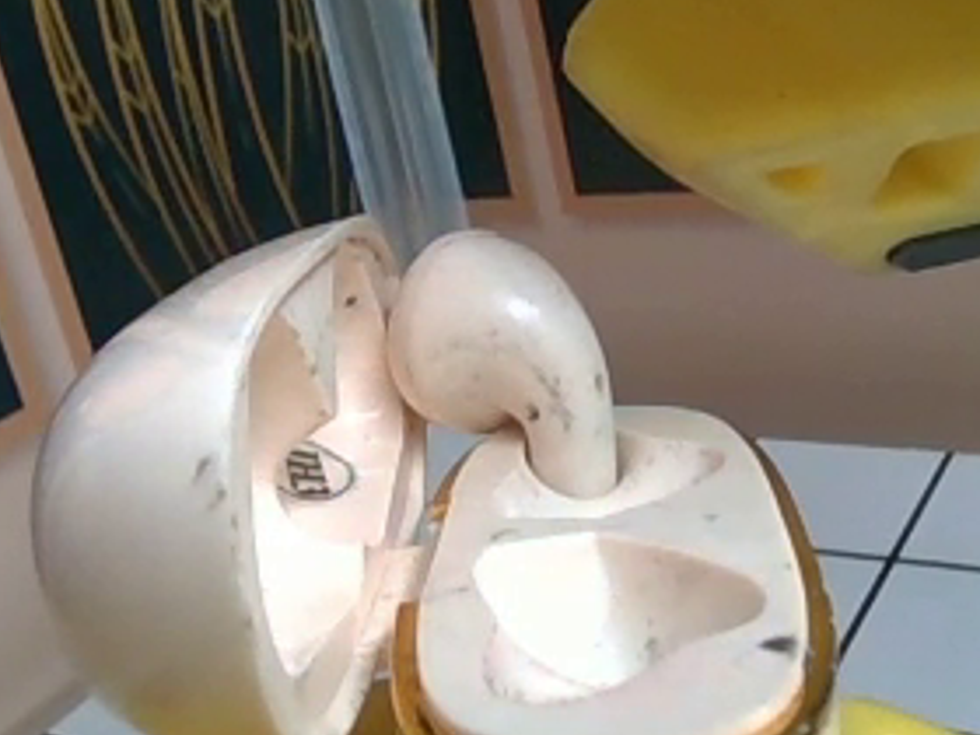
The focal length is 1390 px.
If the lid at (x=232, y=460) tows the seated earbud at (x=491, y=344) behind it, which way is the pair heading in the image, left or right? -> left
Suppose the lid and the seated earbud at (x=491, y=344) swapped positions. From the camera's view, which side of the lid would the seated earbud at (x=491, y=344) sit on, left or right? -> left
